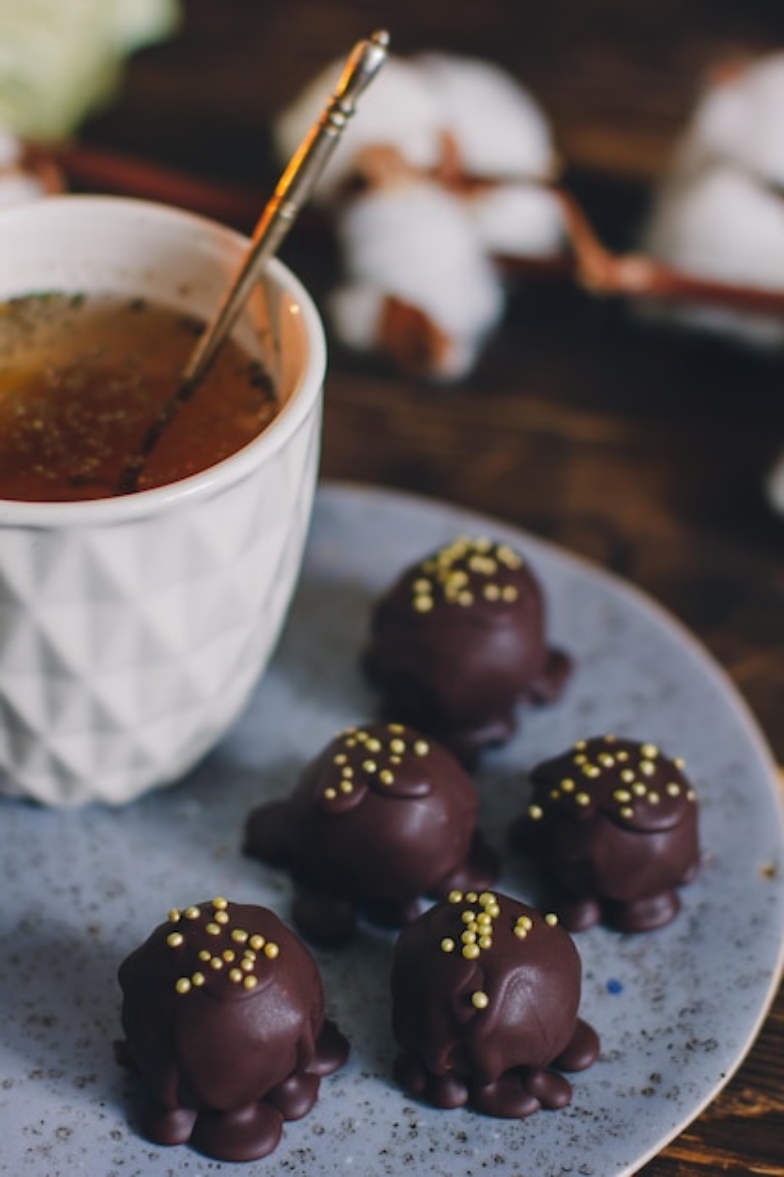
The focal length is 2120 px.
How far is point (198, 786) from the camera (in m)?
0.381
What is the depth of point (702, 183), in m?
0.501
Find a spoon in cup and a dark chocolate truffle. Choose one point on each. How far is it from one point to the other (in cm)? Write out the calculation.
Spoon in cup: at (267, 237), depth ≈ 35.9 cm
Dark chocolate truffle: at (226, 1029), depth ≈ 31.9 cm
Difference across the image ≈ 12.6 cm
Depth difference = 35.9 - 31.9 = 4.0 cm
Distance = √(difference across the image² + depth difference²) = √(12.6² + 4.0²) = 13.2 cm
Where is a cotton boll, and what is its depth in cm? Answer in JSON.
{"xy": [416, 271], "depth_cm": 49.4}
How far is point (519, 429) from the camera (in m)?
0.492
